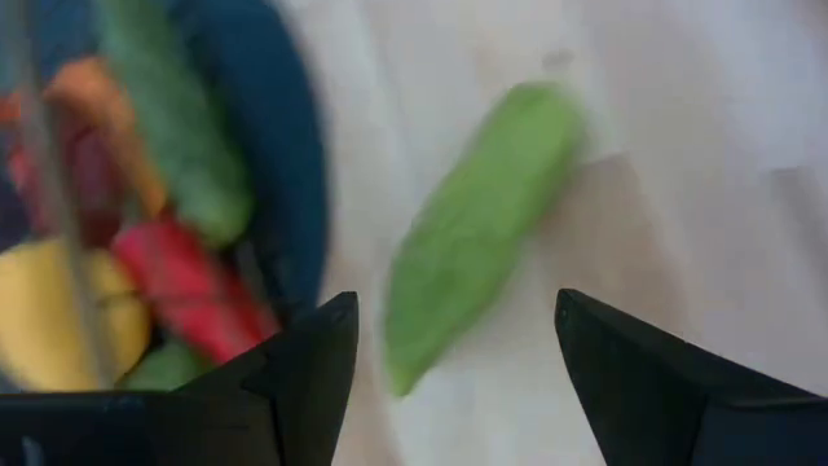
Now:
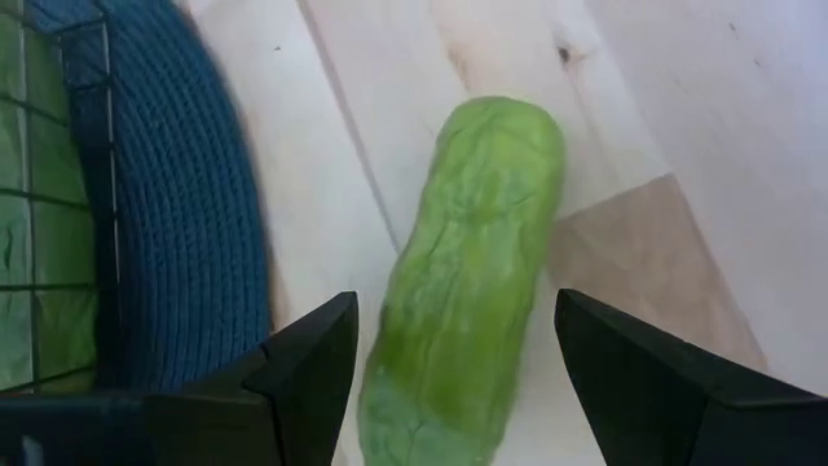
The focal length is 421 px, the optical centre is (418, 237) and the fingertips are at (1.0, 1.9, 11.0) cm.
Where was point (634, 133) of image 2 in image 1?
[602, 120]
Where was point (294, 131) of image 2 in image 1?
[353, 104]
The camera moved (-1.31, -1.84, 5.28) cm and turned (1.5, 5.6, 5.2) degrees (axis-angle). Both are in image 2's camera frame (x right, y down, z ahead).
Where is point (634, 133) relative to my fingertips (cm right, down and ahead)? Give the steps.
Match in image 1: (602, 120)
Lens distortion: small
Without the rotation = (602, 120) rotated by (-1.5, -5.6, -5.2) degrees = (544, 122)
Disparity in x = 544 - 634 = -90 px
Pixels from centre = 544 - 418 = 126 px
Depth = (focal length * move right - pixels from centre * move ahead) / disparity = (421 * (-1.31) - 126 * 5.28) / (-90) = (-551.51 - 665.28) / (-90) = -1216.79 / (-90) = 13.5 cm
Right of the camera = (x - centre x) * depth / focal length = (634 - 418) * 13.5 / 421 = 6.9 cm
Down from the camera = (y - centre y) * depth / focal length = (133 - 237) * 13.5 / 421 = -3.3 cm
From the fingertips = (right, down, depth) - fingertips = (6.9, -3.3, 13.5) - (1.0, 1.9, 11.0) = (5.9, -5.2, 2.5) cm
Between the fingers? no
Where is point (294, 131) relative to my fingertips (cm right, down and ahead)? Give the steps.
Match in image 1: (353, 104)
Lens distortion: small
Without the rotation = (353, 104) rotated by (-1.5, -5.6, -5.2) degrees = (299, 122)
Disparity in y = 122 - 131 = -9 px, too small to triangulate
Depth by eye ≈ 16.0 cm
Right of the camera = (x - centre x) * depth / focal length = (294 - 418) * 16.0 / 421 = -4.7 cm
Down from the camera = (y - centre y) * depth / focal length = (131 - 237) * 16.0 / 421 = -4.0 cm
From the fingertips = (right, down, depth) - fingertips = (-4.7, -4.0, 16.0) - (1.0, 1.9, 11.0) = (-5.7, -5.9, 5.0) cm
Between the fingers? no
